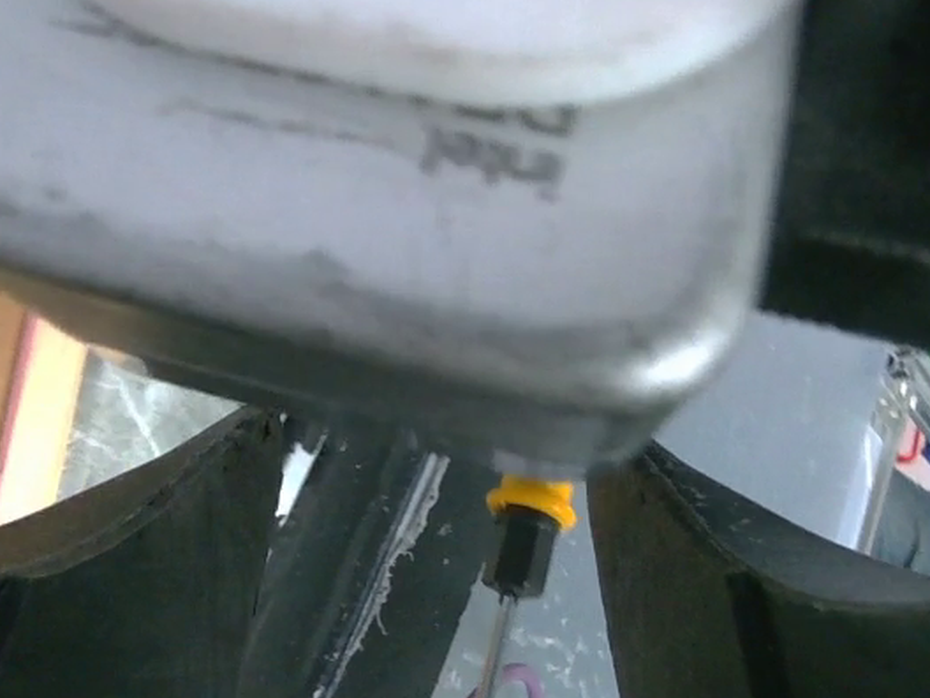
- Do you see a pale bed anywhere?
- No.
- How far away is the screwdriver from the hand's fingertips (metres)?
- ~0.033m.
